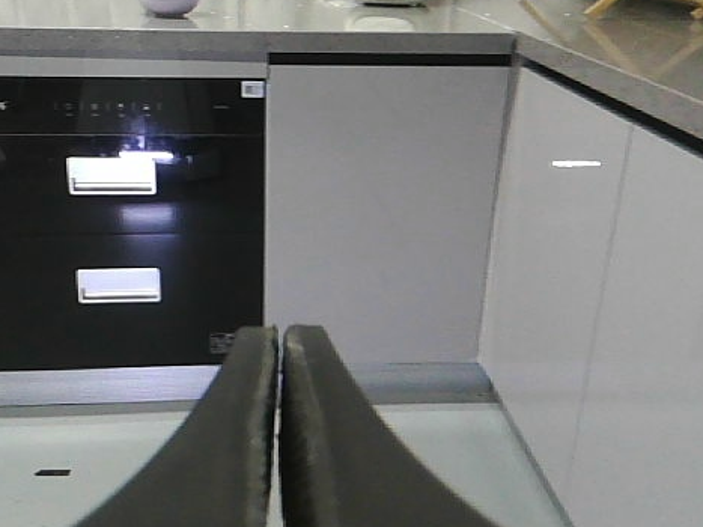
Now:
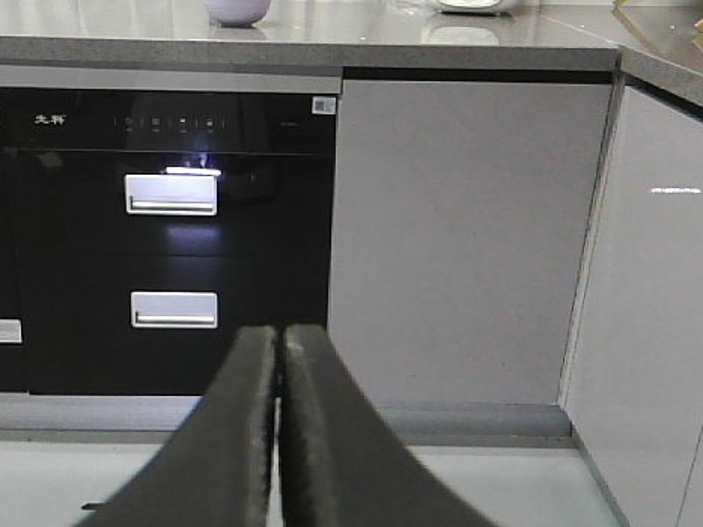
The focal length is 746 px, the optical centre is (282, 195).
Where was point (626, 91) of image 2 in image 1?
[522, 71]
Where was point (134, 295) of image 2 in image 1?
[80, 273]
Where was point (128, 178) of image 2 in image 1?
[70, 161]
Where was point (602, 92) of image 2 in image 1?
[502, 73]
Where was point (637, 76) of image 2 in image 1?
[530, 58]
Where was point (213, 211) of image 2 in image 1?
[152, 191]
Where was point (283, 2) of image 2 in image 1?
out of view
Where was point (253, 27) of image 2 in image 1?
[185, 18]
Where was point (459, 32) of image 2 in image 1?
[379, 22]
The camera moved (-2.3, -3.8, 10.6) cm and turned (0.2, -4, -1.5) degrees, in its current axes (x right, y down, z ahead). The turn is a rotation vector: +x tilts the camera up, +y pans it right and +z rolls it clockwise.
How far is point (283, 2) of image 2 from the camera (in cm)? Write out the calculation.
Match in image 1: out of view, so can't triangulate
Depth: about 174.9 cm
